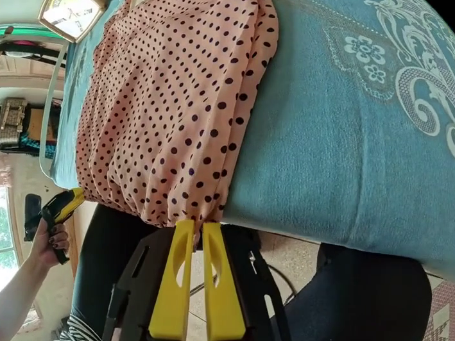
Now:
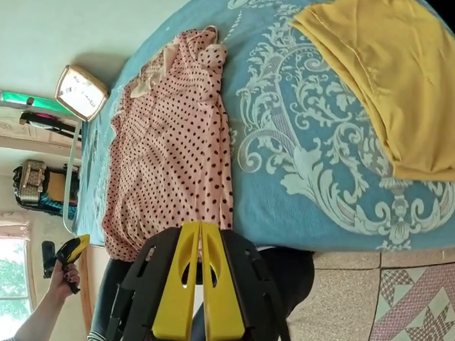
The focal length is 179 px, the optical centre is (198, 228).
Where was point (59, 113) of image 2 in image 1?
[41, 37]
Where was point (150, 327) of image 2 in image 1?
on the gripper
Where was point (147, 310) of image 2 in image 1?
on the gripper
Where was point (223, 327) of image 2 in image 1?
on the gripper
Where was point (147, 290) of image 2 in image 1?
on the gripper
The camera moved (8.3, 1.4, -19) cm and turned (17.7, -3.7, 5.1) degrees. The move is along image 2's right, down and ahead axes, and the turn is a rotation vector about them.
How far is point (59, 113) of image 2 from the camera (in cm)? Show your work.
Same point in image 1: (41, 37)
Lens distortion: too large to triangulate
Estimated depth ≈ 95.6 cm
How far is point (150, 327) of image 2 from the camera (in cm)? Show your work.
Same point in image 1: it moves with the camera, so can't triangulate
Estimated depth ≈ 6.2 cm
